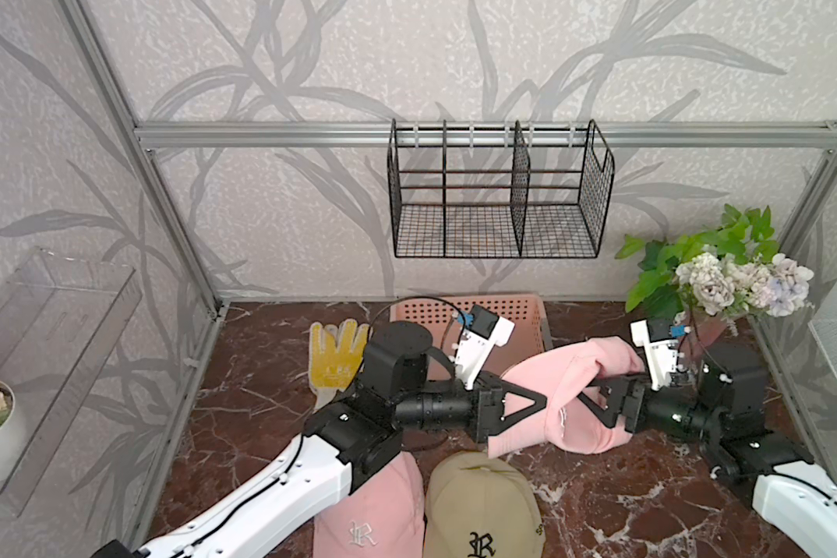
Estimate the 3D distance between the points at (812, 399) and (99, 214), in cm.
129.6
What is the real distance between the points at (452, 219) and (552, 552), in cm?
62.6
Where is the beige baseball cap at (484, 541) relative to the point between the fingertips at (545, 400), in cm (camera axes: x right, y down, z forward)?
-6.8, 21.6, 14.4
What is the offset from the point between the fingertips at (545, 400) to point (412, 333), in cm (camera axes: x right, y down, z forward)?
-15.2, -7.9, -9.3
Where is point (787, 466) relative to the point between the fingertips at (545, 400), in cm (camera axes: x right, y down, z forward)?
22.9, 5.7, -10.6
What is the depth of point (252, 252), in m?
1.171
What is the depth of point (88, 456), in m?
0.885
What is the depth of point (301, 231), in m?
1.135
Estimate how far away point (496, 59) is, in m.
0.890
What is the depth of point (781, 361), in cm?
118.5
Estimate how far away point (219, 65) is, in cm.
88.9
